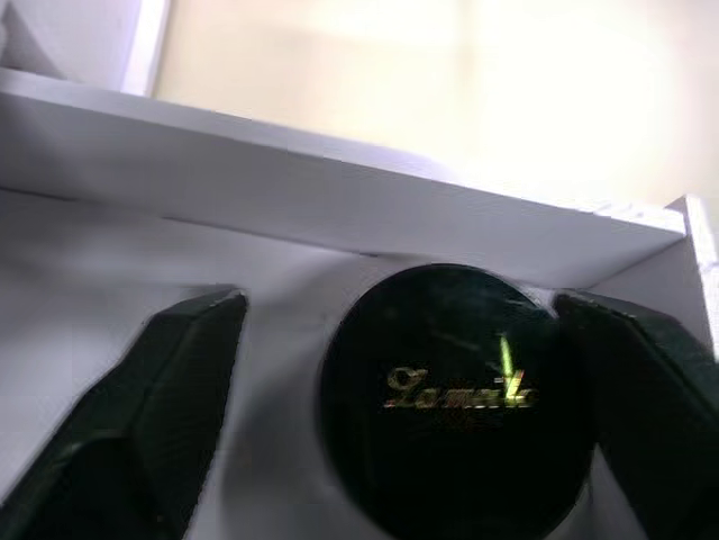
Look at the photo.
(1) how far away is the open drawer at (338, 215) from the round compact at (455, 406)
Solution: About 0.047 m apart.
(2) Measure how far point (619, 216) and point (353, 51) are from each other.
Solution: It's about 0.109 m.
(3) Depth reading at the open drawer at (338, 215)?
Solution: About 0.098 m from the camera.
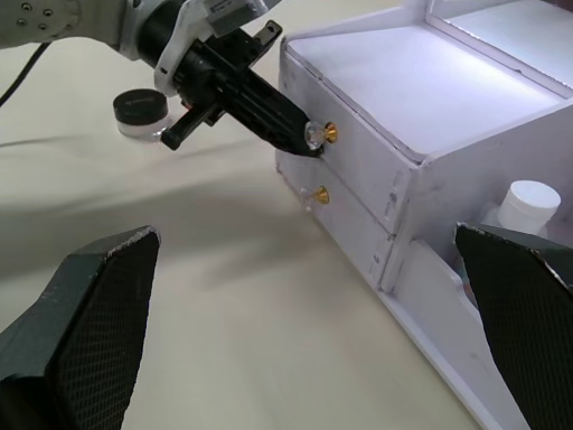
(4) how far away is point (477, 176) from the round black-lidded compact at (139, 113)
Solution: About 0.302 m apart.
(5) Measure how far point (196, 99) and point (308, 113) are from each other.
Solution: It's about 0.080 m.
(6) Depth reading at the round black-lidded compact at (139, 113)?
Solution: About 0.408 m from the camera.
